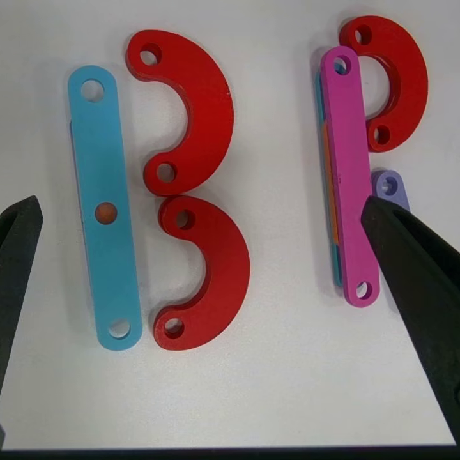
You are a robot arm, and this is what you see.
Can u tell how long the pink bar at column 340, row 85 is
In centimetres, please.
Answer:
13.0 cm.
